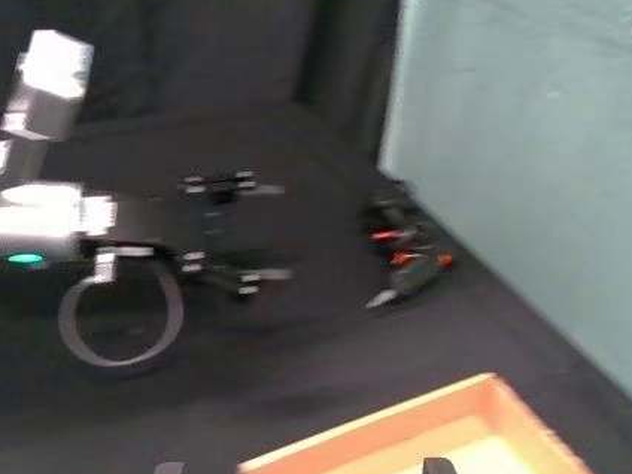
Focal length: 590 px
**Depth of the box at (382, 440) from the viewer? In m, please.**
I'd say 0.411 metres.

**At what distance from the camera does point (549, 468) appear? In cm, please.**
Somewhere near 40.4 centimetres.

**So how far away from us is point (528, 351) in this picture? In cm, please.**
It's about 52.5 centimetres away.

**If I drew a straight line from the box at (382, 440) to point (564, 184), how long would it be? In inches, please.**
About 23.0 inches apart.

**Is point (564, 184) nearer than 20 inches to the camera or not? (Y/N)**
N.

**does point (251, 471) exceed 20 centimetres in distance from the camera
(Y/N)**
Y.

